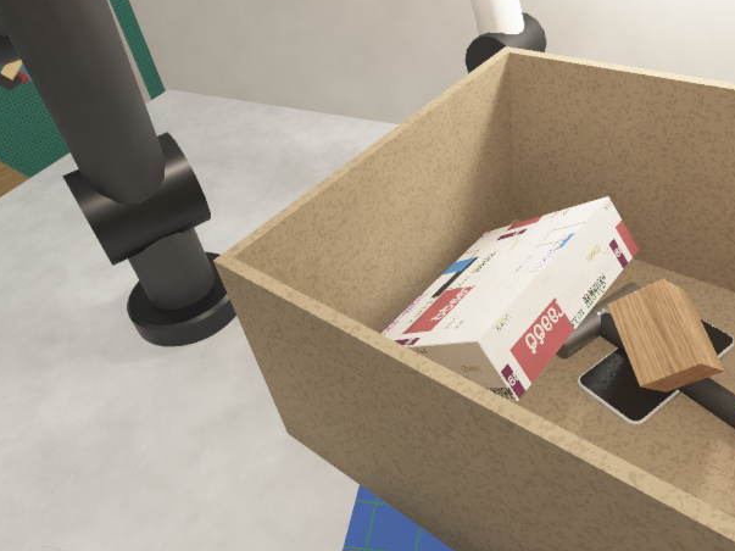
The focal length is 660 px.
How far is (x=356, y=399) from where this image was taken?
0.466 metres

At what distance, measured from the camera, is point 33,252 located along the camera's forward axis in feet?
3.145

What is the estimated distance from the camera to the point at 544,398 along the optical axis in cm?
60.9

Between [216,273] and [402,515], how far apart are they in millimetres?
377

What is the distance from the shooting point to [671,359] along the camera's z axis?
1.715 ft

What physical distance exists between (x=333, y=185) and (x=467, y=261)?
0.194 metres

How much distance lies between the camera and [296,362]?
19.81 inches

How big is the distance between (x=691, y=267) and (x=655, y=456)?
0.233 meters

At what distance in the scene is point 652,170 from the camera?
2.117ft

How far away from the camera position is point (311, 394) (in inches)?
20.61

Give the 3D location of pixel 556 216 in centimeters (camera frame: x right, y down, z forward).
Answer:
(18.2, -5.7, 62.9)

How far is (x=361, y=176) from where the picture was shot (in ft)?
1.871

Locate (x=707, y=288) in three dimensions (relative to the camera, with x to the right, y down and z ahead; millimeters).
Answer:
(354, 13, 675)

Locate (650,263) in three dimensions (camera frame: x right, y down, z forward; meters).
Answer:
(0.312, -0.013, 0.716)

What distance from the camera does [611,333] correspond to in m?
0.627
